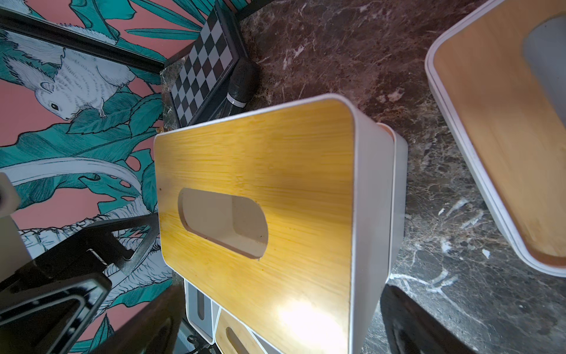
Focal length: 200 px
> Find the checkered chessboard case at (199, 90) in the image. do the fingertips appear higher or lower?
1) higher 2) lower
2
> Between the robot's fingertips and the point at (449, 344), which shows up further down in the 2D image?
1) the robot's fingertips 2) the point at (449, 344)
2
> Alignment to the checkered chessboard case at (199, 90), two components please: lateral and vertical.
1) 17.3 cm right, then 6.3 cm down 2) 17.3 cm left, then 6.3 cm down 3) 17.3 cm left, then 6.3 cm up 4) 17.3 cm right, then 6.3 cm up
3
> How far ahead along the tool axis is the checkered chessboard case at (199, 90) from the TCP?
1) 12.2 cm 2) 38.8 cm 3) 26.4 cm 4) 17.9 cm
2
